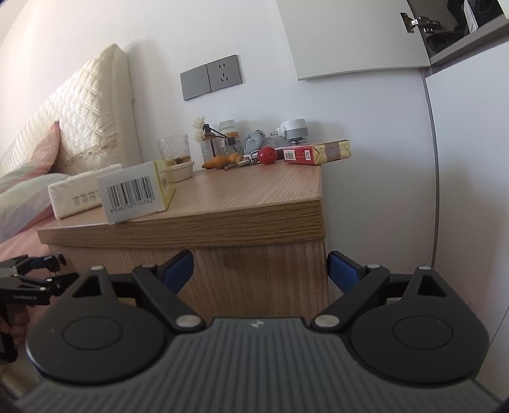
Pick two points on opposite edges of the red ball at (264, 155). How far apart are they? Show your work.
True size ≈ 3.1 cm
Endpoints: (257, 155), (277, 155)
Apparent size = 277 - 257 = 20 px
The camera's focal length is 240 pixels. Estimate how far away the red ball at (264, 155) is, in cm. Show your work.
Depth = focal length × true size / apparent size = 240 × 3.1 / 20 = 37.2 cm
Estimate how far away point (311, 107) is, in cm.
52.8
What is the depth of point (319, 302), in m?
0.147
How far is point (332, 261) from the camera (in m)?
0.127
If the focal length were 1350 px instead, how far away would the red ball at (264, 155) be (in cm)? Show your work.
Depth = focal length × true size / apparent size = 1350 × 3.1 / 20 = 209.2 cm
